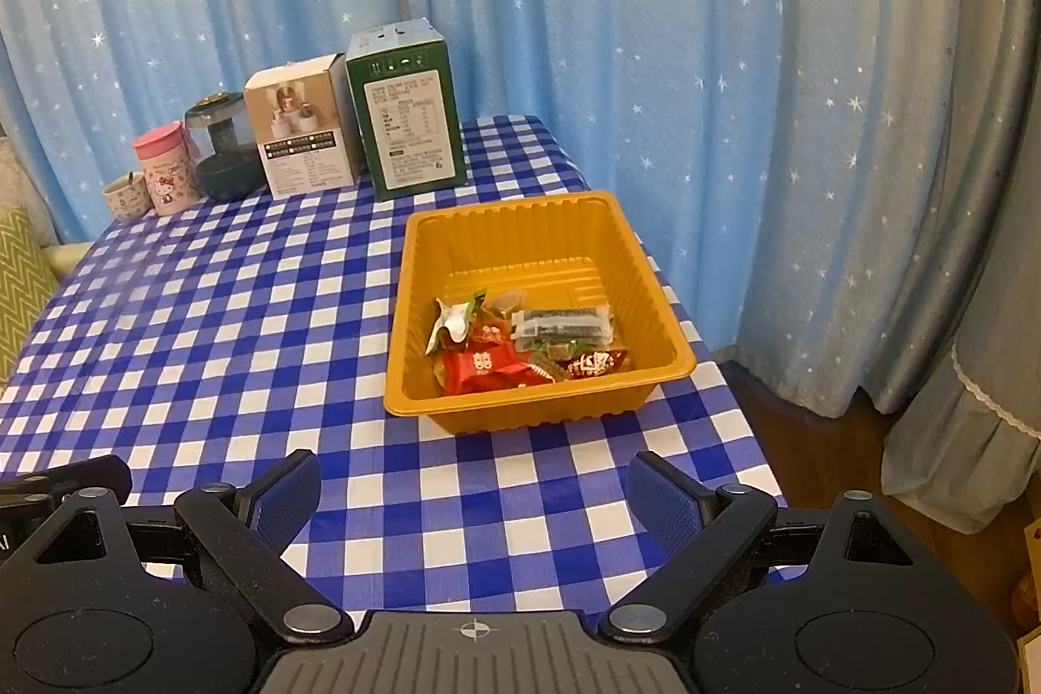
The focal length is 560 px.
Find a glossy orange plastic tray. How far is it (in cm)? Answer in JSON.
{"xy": [654, 287], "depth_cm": 42.4}
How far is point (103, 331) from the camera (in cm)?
59.3
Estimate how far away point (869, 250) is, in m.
0.93
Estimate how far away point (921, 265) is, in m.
0.92
